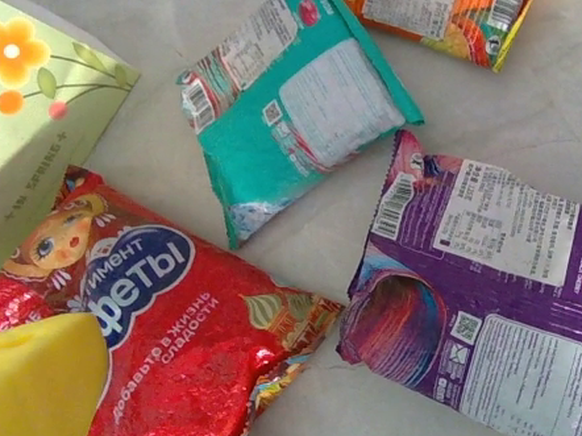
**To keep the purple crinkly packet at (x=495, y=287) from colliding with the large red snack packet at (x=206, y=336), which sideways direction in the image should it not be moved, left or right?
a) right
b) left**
b)

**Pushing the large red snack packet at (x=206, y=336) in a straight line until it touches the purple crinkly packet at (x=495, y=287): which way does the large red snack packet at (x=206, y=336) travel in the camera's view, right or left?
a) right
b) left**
a)

